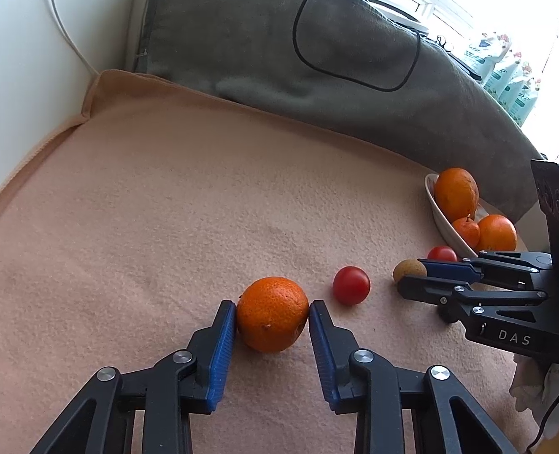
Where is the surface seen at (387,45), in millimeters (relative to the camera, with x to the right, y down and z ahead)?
(131, -221, 237)

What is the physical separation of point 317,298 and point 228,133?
0.633 feet

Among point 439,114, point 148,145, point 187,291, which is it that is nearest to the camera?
point 187,291

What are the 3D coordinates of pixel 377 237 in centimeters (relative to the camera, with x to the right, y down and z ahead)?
(8.8, 0.8, 22.2)

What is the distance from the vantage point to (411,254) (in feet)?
0.727

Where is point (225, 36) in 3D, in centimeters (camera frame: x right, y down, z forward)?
(-6.3, -23.0, 24.3)

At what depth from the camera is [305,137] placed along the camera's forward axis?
1.016 ft

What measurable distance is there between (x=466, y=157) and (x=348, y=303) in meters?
0.364

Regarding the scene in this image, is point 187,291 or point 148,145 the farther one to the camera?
point 148,145

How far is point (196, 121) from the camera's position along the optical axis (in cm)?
25.9

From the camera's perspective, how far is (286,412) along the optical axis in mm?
102

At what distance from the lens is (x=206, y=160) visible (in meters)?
0.217

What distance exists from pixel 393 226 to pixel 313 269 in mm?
118

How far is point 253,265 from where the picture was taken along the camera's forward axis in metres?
0.159

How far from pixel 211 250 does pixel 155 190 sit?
0.221 ft

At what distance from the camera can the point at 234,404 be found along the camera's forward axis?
0.098 m

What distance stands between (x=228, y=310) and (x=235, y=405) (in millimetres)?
48

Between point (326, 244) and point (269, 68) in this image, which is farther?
point (269, 68)

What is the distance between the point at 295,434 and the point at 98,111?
1.115ft

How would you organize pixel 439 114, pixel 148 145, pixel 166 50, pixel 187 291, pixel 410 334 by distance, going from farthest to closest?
pixel 439 114 → pixel 166 50 → pixel 148 145 → pixel 410 334 → pixel 187 291

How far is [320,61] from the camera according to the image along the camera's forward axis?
257 millimetres

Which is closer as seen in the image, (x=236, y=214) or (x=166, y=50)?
(x=236, y=214)

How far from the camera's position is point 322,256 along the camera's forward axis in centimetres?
18.5
